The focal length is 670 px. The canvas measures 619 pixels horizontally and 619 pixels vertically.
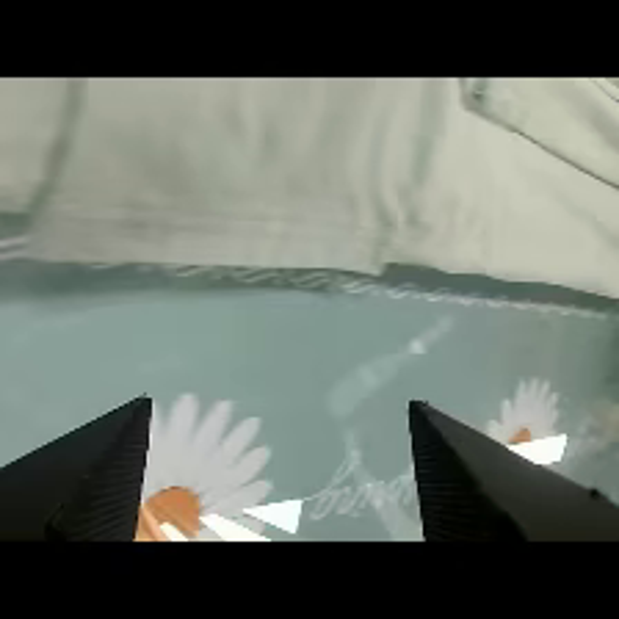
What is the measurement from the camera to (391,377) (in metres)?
0.383

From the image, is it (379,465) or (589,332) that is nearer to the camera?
(379,465)

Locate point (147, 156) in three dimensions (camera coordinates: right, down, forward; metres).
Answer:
(-0.053, -0.062, 0.250)

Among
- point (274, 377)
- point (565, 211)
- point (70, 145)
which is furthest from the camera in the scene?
point (565, 211)

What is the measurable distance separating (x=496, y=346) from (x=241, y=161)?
25.2 cm

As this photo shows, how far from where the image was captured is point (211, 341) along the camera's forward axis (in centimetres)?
29.0

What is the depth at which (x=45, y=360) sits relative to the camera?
0.793 feet

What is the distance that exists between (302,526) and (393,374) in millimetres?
99

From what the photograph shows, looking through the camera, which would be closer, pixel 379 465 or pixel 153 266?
pixel 153 266

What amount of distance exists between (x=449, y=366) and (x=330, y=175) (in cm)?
16.6

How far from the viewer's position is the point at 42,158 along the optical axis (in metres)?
0.225

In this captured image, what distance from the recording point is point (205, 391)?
0.965 ft

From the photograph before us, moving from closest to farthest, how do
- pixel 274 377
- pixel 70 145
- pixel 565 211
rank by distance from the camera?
pixel 70 145 → pixel 274 377 → pixel 565 211

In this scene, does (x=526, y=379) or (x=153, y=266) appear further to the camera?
(x=526, y=379)

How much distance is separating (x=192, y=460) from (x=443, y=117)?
221 millimetres

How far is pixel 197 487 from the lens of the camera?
303 millimetres

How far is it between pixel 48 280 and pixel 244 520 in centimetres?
15.9

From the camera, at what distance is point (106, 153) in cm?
23.9

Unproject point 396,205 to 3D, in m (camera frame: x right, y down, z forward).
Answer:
(0.057, -0.060, 0.349)

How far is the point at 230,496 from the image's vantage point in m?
0.318

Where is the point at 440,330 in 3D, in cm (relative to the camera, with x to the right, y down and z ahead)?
(9.3, 0.6, 40.5)

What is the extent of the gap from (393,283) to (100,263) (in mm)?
173

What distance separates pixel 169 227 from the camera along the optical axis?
0.865 ft
